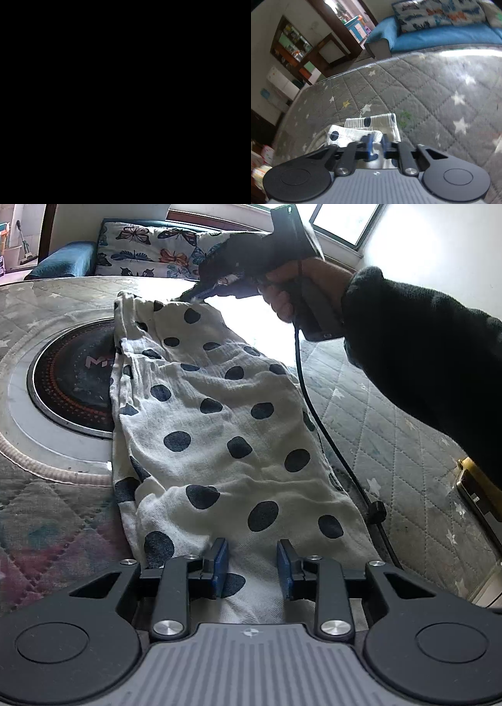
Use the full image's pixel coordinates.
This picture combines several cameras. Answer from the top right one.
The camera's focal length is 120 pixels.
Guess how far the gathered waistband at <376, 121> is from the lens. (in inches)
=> 7.2 inches
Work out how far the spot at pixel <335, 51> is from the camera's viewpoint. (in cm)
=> 242.6 centimetres
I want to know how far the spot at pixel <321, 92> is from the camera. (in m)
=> 0.449 metres
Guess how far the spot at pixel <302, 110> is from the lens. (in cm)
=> 47.1 centimetres
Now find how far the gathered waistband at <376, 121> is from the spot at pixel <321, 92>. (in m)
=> 0.365 metres
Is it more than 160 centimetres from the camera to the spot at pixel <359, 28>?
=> yes
